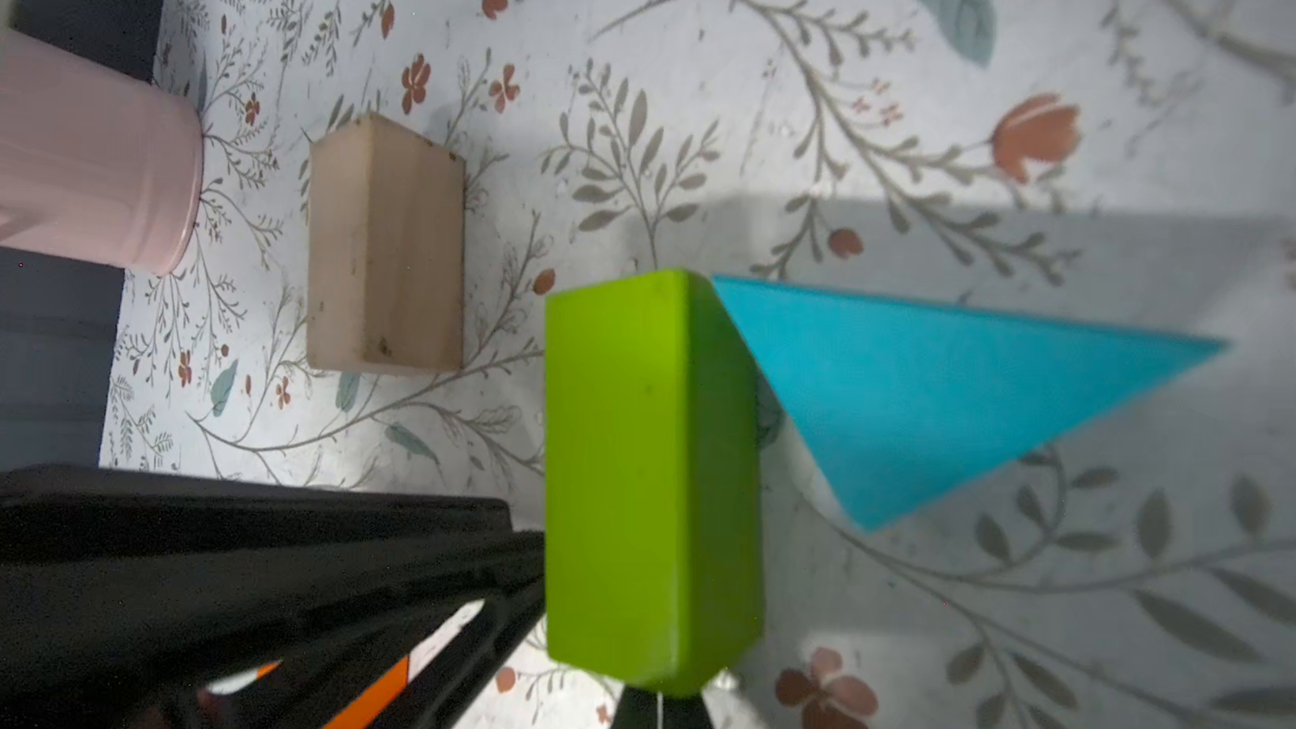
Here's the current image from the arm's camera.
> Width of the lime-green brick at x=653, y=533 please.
3.8 cm
